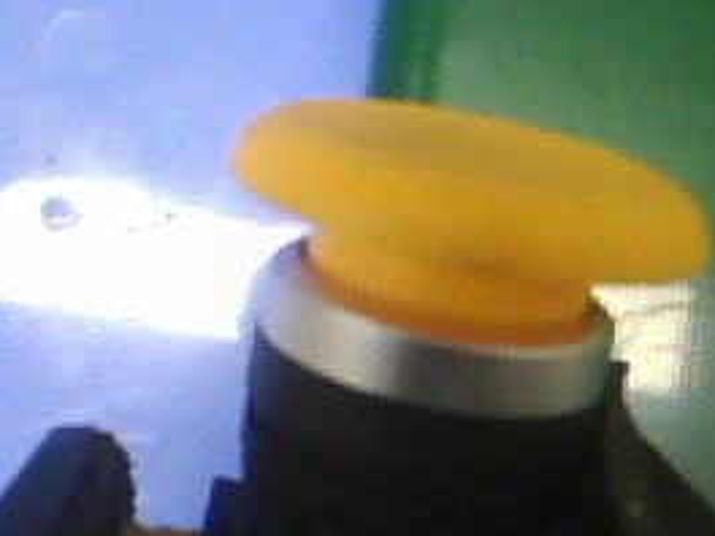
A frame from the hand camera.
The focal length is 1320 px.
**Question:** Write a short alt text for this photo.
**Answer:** A blurry close-up of a yellow mushroom-shaped push button on a black base with a silver ring.

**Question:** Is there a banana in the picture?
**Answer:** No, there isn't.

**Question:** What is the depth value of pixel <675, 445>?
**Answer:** Approximately 17.1 cm.

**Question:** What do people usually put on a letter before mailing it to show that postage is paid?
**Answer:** A stamp.

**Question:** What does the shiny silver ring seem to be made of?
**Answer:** It looks like metal, or plastic with a metallic finish.

